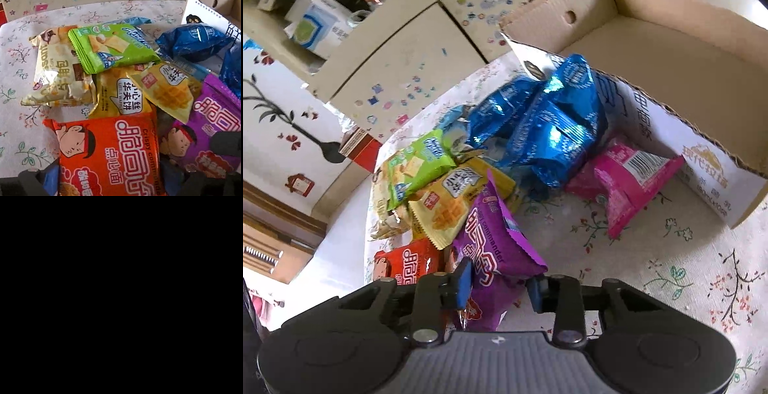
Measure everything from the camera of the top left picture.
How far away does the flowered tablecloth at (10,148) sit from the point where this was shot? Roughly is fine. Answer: Close to 16 cm.
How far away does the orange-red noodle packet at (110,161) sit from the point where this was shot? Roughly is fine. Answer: Close to 13 cm.
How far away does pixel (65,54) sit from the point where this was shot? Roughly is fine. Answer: Close to 19 cm.
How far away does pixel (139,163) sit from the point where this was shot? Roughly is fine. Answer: Close to 13 cm.
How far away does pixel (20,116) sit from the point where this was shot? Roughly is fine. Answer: Close to 19 cm.
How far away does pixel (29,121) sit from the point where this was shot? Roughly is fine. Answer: Close to 18 cm.
